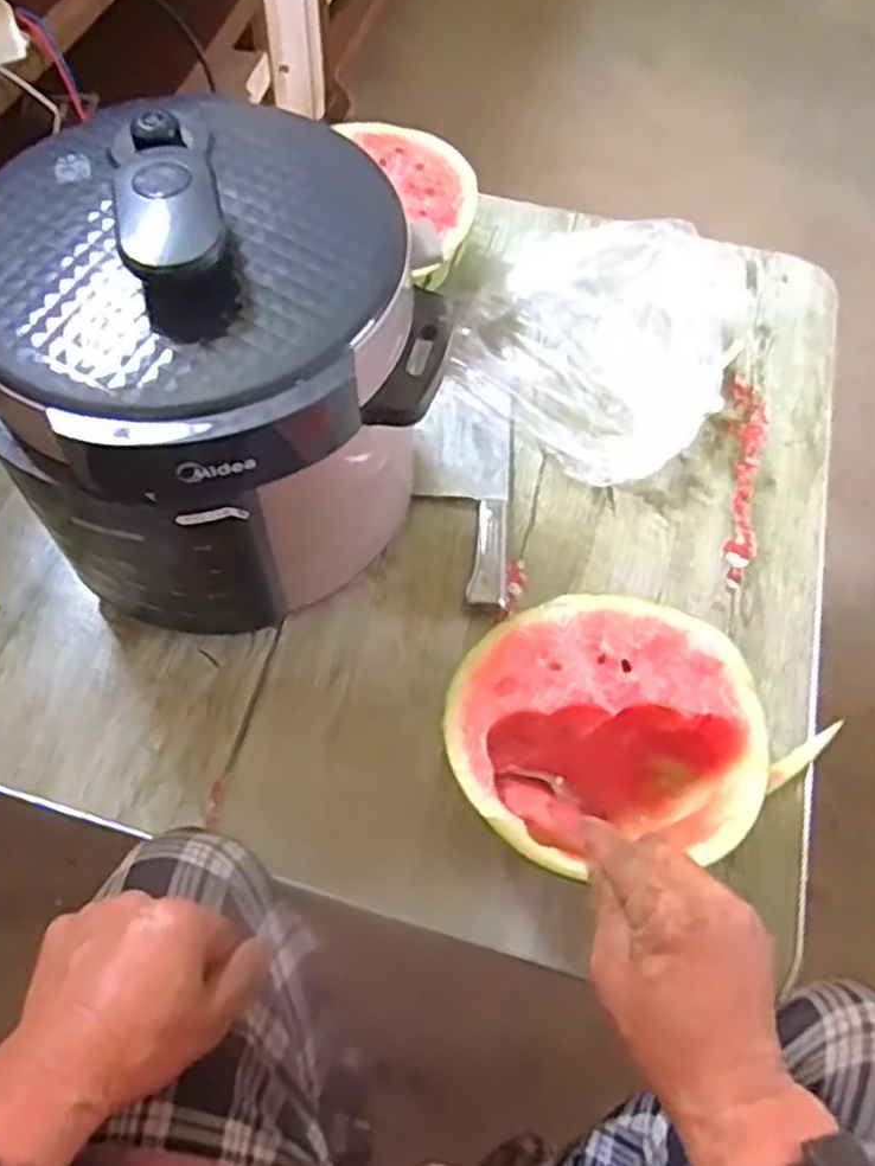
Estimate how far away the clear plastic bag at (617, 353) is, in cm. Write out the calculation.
Edge pixels: (452, 346), (744, 346)
Actual size ≈ 25.4 cm
Size in the image = 744 - 452 = 292 px
Focal length ≈ 890 px
Distance = focal length * actual size / size in the image = 890 * 25.4 / 292 = 77.4 cm
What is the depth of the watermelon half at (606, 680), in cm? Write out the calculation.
Edge pixels: (442, 731), (767, 731)
Actual size ≈ 20.1 cm
Size in the image = 767 - 442 = 325 px
Distance = focal length * actual size / size in the image = 890 * 20.1 / 325 = 55.0 cm
